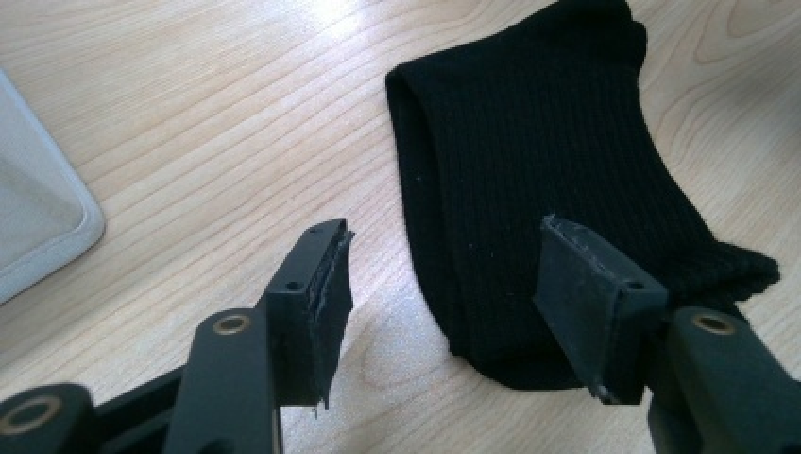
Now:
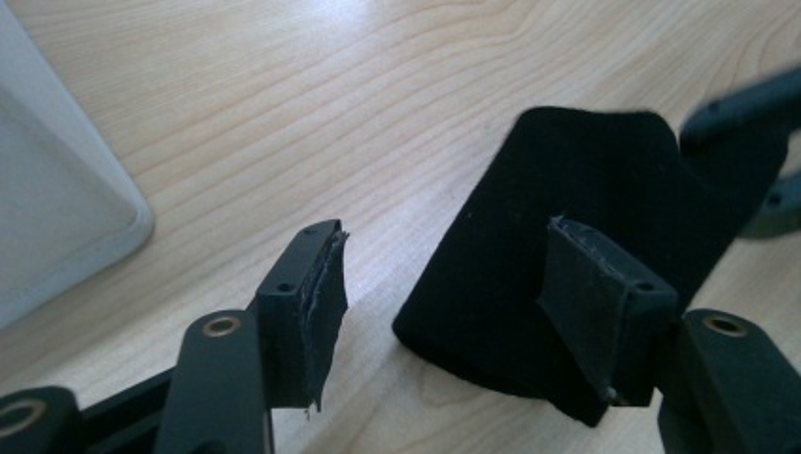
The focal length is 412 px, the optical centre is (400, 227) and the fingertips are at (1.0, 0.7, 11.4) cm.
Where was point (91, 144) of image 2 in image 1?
[44, 155]
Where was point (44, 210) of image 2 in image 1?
out of view
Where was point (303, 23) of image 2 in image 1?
[257, 26]
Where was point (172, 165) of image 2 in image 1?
[126, 170]
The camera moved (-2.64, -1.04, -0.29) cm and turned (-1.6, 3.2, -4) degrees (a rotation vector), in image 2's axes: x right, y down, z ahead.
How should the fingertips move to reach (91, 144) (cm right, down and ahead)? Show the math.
Match in image 1: (44, 155)
Lens distortion: small
With the camera's turn undone = (44, 155) rotated by (1.6, -3.2, 4) degrees = (6, 112)
Disparity in x = 6 - 91 = -85 px
Pixels from centre = 6 - 400 = -394 px
Depth = (focal length · move right - pixels from centre · move ahead) / disparity = (412 · (-2.64) - (-394) · (-0.29)) / (-85) = (-1087.68 - 114.26) / (-85) = -1201.94 / (-85) = 14.1 cm
Right of the camera = (x - centre x) · depth / focal length = (91 - 400) · 14.1 / 412 = -10.6 cm
Down from the camera = (y - centre y) · depth / focal length = (144 - 227) · 14.1 / 412 = -2.8 cm
From the fingertips = (right, down, depth) - fingertips = (-10.6, -2.8, 14.1) - (1.0, 0.7, 11.4) = (-11.6, -3.5, 2.7) cm
Would closing now pinch that exact spot? no
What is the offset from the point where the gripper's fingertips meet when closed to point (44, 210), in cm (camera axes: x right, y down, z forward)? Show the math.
Match in image 1: out of view, so can't triangulate
Depth by eye ≈ 10.3 cm
Right of the camera = (x - centre x) · depth / focal length = (44 - 400) · 10.3 / 412 = -8.9 cm
Down from the camera = (y - centre y) · depth / focal length = (210 - 227) · 10.3 / 412 = -0.4 cm
From the fingertips = (right, down, depth) - fingertips = (-8.9, -0.4, 10.3) - (1.0, 0.7, 11.4) = (-9.9, -1.1, -1.1) cm
Would closing now pinch that exact spot? no
